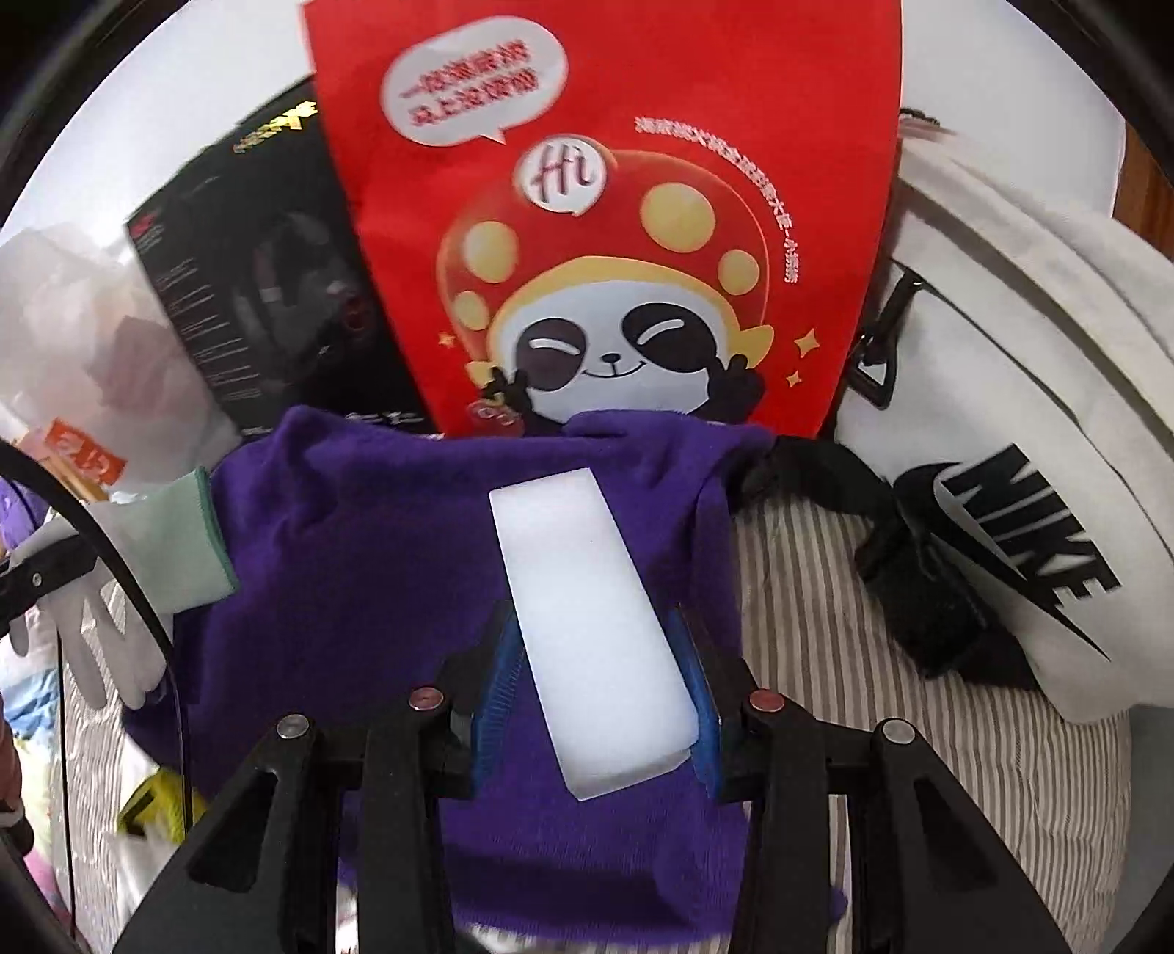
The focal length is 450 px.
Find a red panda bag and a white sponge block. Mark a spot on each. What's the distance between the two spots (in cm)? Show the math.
Red panda bag: pixel (605, 203), depth ≈ 14.6 cm
White sponge block: pixel (617, 707), depth ≈ 8.3 cm
Gap in the image plane ≈ 15.5 cm
Depth gap = 14.6 − 8.3 = 6.3 cm
Distance = √(gap in the image plane² + depth gap²) = √(15.5² + 6.3²) = 16.7 cm
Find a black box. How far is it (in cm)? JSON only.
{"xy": [246, 246], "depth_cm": 16.6}
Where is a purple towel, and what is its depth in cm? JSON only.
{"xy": [360, 538], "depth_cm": 23.1}
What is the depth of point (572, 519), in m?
0.11
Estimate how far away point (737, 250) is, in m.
0.15
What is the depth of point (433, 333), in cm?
20.7
